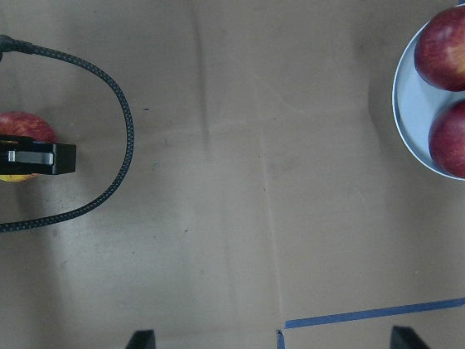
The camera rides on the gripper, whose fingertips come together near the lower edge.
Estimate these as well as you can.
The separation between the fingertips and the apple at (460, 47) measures 32.5 centimeters.
